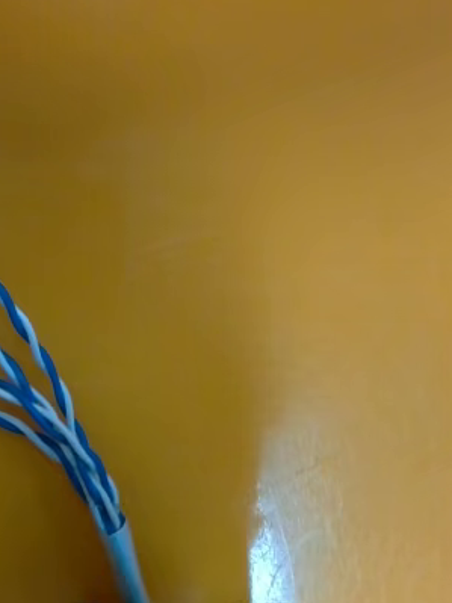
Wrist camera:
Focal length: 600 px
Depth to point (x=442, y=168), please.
10.7 centimeters
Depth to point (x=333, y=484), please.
11.0 centimeters
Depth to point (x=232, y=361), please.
10.1 centimeters
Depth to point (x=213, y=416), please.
10.1 centimeters
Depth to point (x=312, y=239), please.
10.2 centimeters
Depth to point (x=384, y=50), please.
10.1 centimeters
